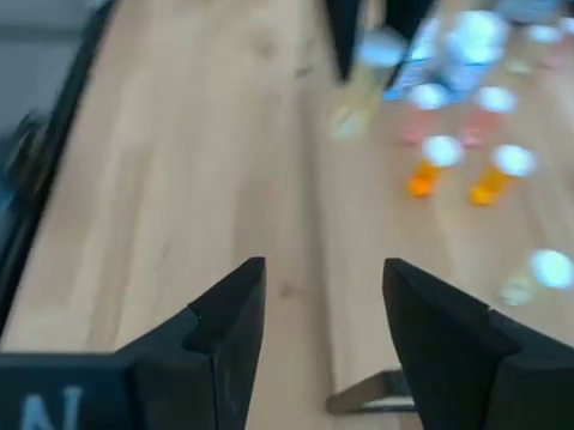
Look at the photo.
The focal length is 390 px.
<question>Compared with the white cap at (555, 270), which side is the small orange bottle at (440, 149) on in the image, left or right?</question>
<answer>left</answer>
<question>Tell me if the white cap at (555, 270) is up or down from the small orange bottle in this photo.</question>
<answer>down</answer>
